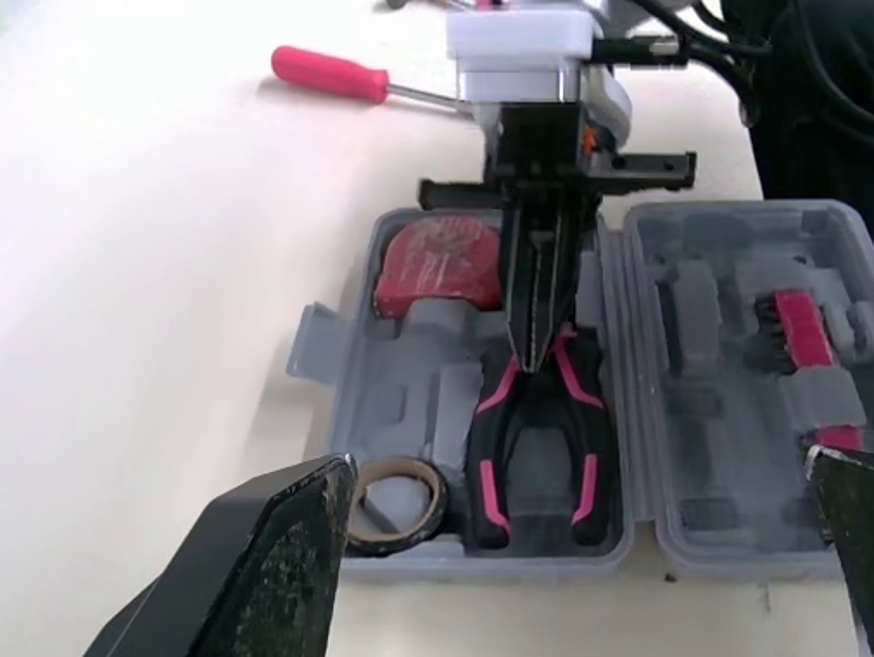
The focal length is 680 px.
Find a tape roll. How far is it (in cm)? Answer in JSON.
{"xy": [379, 543], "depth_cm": 24.4}
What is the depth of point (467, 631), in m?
0.232
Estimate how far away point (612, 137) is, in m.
0.260
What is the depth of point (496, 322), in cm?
30.6
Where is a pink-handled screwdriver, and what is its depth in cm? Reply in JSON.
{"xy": [306, 68], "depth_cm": 45.3}
